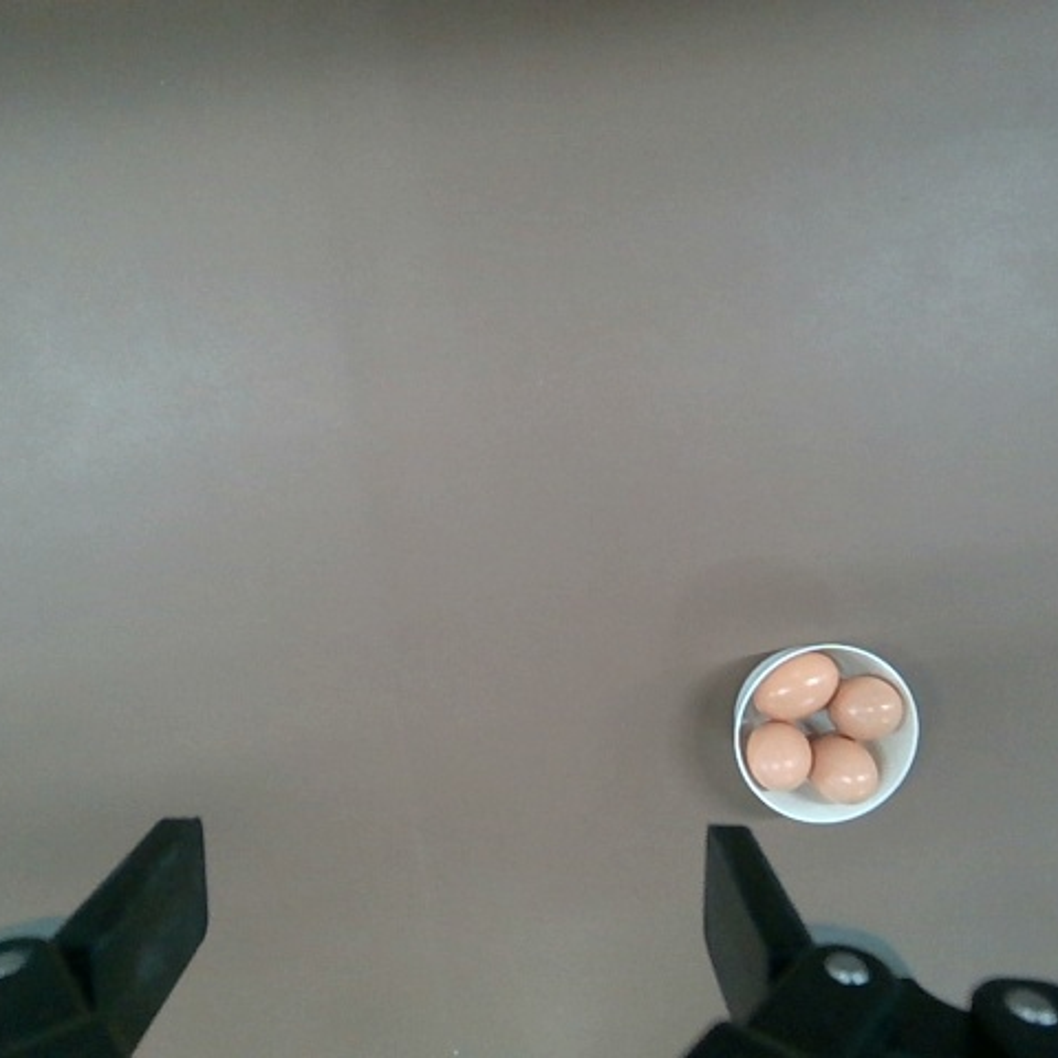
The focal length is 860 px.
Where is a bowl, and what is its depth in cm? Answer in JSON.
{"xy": [893, 750], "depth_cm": 54.3}
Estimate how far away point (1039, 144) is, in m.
0.54
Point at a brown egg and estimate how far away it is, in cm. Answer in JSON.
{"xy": [801, 684], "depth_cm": 54.1}
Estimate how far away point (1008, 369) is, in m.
0.56
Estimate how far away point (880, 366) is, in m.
0.56
